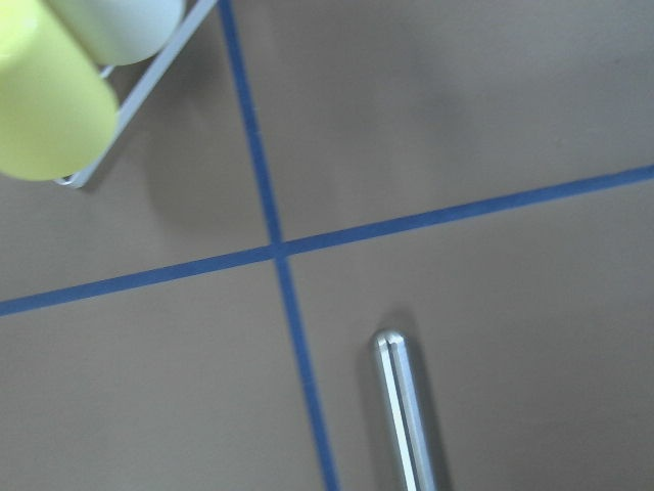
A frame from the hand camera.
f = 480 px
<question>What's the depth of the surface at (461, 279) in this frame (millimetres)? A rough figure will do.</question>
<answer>322 mm</answer>
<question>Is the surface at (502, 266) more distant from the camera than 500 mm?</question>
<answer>no</answer>
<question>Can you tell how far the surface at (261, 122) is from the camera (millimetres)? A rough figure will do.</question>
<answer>333 mm</answer>
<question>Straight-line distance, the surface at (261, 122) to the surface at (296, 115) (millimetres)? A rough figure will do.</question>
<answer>26 mm</answer>
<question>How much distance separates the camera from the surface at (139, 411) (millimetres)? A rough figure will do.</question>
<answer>326 mm</answer>
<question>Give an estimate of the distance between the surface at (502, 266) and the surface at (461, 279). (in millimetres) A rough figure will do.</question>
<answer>29 mm</answer>
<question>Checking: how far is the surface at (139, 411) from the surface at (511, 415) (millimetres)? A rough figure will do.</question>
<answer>252 mm</answer>
